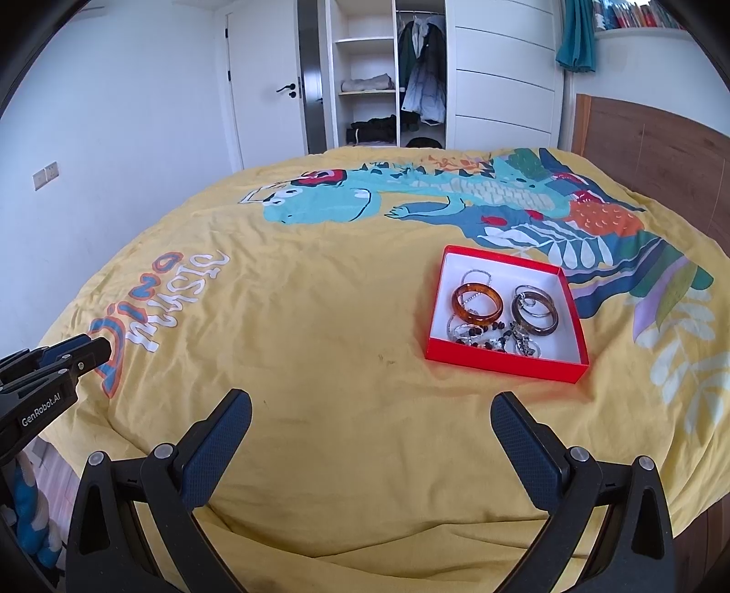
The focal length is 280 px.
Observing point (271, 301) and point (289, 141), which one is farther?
point (289, 141)

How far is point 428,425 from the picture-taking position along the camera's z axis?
0.253 metres

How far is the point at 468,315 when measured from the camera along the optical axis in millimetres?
358

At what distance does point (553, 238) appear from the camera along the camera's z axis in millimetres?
507

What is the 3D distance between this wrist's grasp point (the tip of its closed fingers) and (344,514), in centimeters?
15.4

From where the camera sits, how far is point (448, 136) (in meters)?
1.368

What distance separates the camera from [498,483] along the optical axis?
20.3cm

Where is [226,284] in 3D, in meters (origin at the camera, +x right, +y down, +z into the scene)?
(-0.255, -0.047, 0.449)

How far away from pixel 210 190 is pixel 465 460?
49.58 inches

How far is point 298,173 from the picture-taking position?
97.0 centimetres

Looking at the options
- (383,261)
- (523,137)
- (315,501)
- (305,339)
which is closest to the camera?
(315,501)

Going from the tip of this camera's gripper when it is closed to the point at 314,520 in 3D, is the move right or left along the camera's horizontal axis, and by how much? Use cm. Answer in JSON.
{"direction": "left", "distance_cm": 5.0}

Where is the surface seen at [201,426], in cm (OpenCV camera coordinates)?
(-5.3, 3.6, 7.1)

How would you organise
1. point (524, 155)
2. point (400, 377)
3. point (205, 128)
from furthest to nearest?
point (205, 128)
point (524, 155)
point (400, 377)

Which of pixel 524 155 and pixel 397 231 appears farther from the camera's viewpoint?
pixel 524 155

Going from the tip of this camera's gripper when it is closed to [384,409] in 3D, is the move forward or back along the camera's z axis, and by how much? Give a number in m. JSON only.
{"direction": "forward", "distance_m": 0.143}

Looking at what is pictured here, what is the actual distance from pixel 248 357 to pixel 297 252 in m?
0.247

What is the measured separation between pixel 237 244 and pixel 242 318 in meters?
0.254

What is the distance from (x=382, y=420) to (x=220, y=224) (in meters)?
0.646

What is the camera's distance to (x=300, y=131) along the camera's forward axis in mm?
1651

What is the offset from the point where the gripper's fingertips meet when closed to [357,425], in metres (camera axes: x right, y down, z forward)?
(-0.015, 0.076, 0.131)

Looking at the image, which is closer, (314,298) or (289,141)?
(314,298)

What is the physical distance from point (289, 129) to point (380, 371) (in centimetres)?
202.7

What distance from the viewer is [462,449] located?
0.232 meters

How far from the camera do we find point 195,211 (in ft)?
2.536

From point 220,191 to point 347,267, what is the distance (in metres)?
0.821

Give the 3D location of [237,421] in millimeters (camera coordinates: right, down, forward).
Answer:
(-48, 40, 88)
